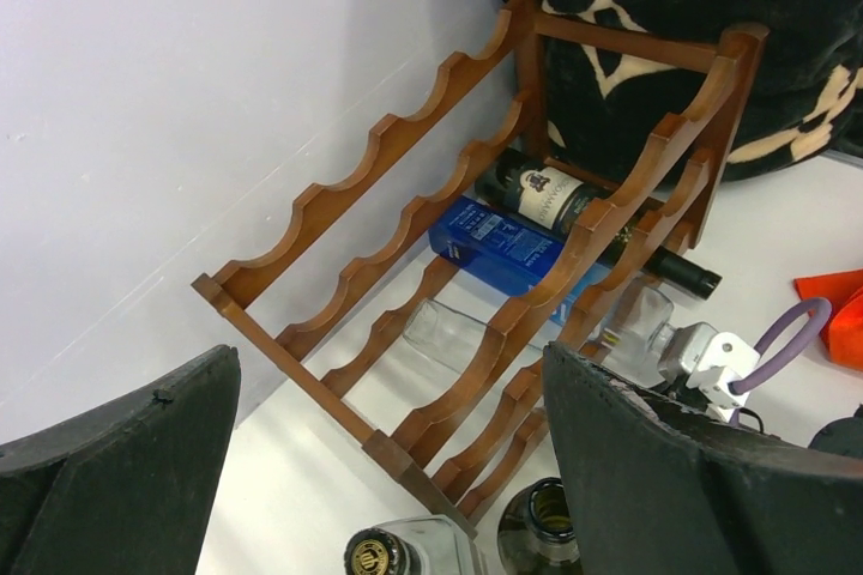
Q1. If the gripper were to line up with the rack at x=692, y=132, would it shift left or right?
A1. right

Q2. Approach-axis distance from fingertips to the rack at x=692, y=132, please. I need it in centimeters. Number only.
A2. 26

